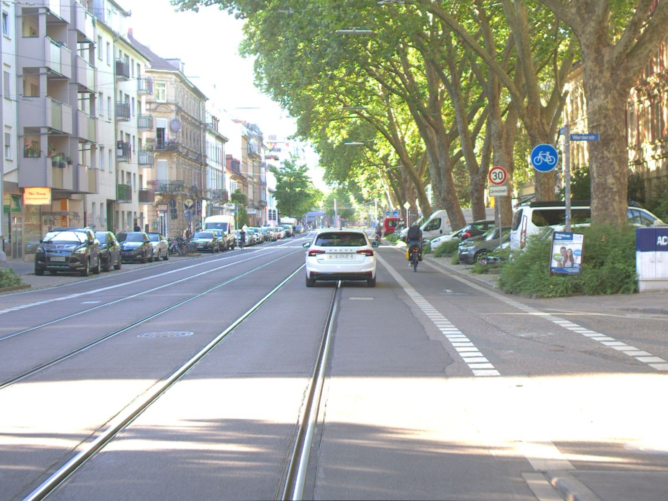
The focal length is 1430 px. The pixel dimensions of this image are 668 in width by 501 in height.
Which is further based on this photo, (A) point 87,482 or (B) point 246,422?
(B) point 246,422

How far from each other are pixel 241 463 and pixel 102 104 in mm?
72106

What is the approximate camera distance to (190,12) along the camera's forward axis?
4335cm

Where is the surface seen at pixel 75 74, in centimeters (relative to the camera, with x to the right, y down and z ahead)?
(-1299, -875, 7192)

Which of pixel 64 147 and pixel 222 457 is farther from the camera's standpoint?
pixel 64 147

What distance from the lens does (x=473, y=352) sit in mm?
16884

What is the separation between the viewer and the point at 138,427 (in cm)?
1090

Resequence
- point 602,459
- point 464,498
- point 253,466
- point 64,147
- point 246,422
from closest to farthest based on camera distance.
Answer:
1. point 464,498
2. point 253,466
3. point 602,459
4. point 246,422
5. point 64,147

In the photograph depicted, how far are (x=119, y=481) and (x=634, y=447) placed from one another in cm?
374

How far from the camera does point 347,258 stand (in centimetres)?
3354

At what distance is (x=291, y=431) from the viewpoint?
1058 centimetres

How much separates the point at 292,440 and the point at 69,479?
189 centimetres

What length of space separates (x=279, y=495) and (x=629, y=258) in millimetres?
23144

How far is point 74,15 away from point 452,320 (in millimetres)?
51142

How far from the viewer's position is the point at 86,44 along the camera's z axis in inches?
2928

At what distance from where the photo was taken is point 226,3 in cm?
4241

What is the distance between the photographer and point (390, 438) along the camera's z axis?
10190mm

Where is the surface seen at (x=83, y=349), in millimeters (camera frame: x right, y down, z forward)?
(-3125, 1229, 17885)

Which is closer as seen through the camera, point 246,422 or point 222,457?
point 222,457

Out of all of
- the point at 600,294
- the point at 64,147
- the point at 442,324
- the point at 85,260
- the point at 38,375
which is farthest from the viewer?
the point at 64,147

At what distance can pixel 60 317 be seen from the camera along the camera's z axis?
2423 cm

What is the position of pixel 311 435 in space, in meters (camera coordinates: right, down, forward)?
(-0.16, 1.34, 10.46)

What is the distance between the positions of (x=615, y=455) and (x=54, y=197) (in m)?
60.2
